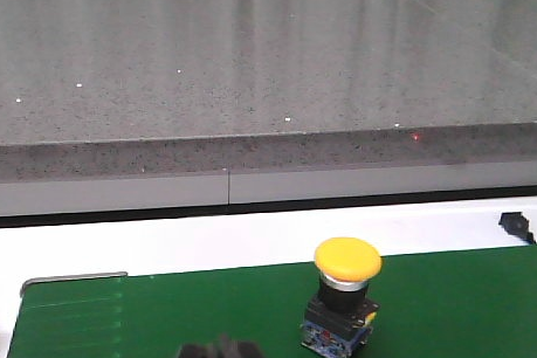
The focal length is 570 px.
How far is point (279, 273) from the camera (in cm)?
43.8
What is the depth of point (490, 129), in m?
0.591
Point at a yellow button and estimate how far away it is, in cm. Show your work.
Location: (351, 260)
Endpoints: (315, 259), (380, 259)
Span in the image = 380 - 315 = 65 px
Real span ~ 3.7 cm
Distance = focal length * real span / span in the image = 570 * 3.7 / 65 = 32.4 cm
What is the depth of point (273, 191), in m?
0.629
